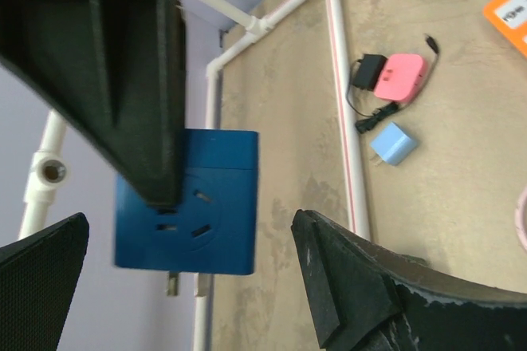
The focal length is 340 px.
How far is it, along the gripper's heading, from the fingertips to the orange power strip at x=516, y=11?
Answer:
275 millimetres
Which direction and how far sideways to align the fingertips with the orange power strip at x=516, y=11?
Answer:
right: 327 millimetres
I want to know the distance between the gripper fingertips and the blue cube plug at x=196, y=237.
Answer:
15 millimetres
